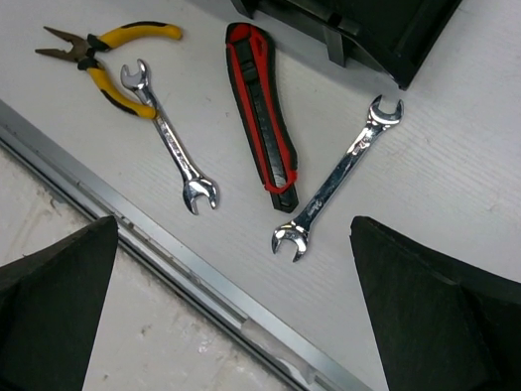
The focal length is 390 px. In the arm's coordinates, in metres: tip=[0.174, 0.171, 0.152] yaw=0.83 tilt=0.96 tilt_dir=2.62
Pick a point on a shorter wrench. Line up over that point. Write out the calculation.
Shorter wrench: pixel (168, 138)
Where the gripper would land: (297, 212)
Offset right in the picture ~ -0.110 m
Offset up in the picture ~ 0.064 m
Picture right, in the arm's axes = (cos(yaw), sin(yaw)) = (cos(0.83), sin(0.83)) = (0.675, 0.738)
Picture up, in the arm's axes = (-sin(yaw), cos(yaw)) = (-0.738, 0.675)
Move = offset right * picture right + offset up * picture up = -0.110 * (0.675, 0.738) + 0.064 * (-0.738, 0.675) = (-0.121, -0.038) m
Goal = tip + move = (0.174, 0.171) + (-0.121, -0.038) = (0.053, 0.133) m
Distance to move = sqrt((-0.121)**2 + (-0.038)**2) = 0.127 m
Lined up before moving (within 0.02 m)? 0.127 >= 0.02, so no
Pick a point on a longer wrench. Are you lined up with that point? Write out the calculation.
Longer wrench: pixel (336, 178)
Where the gripper would land: (297, 212)
Offset right in the picture ~ 0.032 m
Offset up in the picture ~ 0.026 m
Picture right, in the arm's axes = (cos(yaw), sin(yaw)) = (cos(0.83), sin(0.83)) = (0.675, 0.738)
Picture up, in the arm's axes = (-sin(yaw), cos(yaw)) = (-0.738, 0.675)
Move = offset right * picture right + offset up * picture up = 0.032 * (0.675, 0.738) + 0.026 * (-0.738, 0.675) = (0.002, 0.041) m
Goal = tip + move = (0.174, 0.171) + (0.002, 0.041) = (0.176, 0.212) m
Distance to move = sqrt(0.002**2 + 0.041**2) = 0.041 m
Lined up (within 0.02 m)? 0.041 >= 0.02, so no
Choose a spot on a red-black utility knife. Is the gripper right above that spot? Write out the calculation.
Red-black utility knife: pixel (262, 113)
Where the gripper would land: (297, 212)
Offset right in the picture ~ -0.023 m
Offset up in the picture ~ 0.077 m
Picture right, in the arm's axes = (cos(yaw), sin(yaw)) = (cos(0.83), sin(0.83)) = (0.675, 0.738)
Picture up, in the arm's axes = (-sin(yaw), cos(yaw)) = (-0.738, 0.675)
Move = offset right * picture right + offset up * picture up = -0.023 * (0.675, 0.738) + 0.077 * (-0.738, 0.675) = (-0.072, 0.035) m
Goal = tip + move = (0.174, 0.171) + (-0.072, 0.035) = (0.102, 0.206) m
Distance to move = sqrt((-0.072)**2 + 0.035**2) = 0.080 m
Lined up (within 0.02 m)? 0.080 >= 0.02, so no
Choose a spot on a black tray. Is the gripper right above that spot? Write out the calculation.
Black tray: pixel (431, 14)
Where the gripper would land: (297, 212)
Offset right in the picture ~ 0.097 m
Offset up in the picture ~ 0.129 m
Picture right, in the arm's axes = (cos(yaw), sin(yaw)) = (cos(0.83), sin(0.83)) = (0.675, 0.738)
Picture up, in the arm's axes = (-sin(yaw), cos(yaw)) = (-0.738, 0.675)
Move = offset right * picture right + offset up * picture up = 0.097 * (0.675, 0.738) + 0.129 * (-0.738, 0.675) = (-0.030, 0.159) m
Goal = tip + move = (0.174, 0.171) + (-0.030, 0.159) = (0.144, 0.330) m
Distance to move = sqrt((-0.030)**2 + 0.159**2) = 0.162 m
Lined up (within 0.02 m)? 0.162 >= 0.02, so no
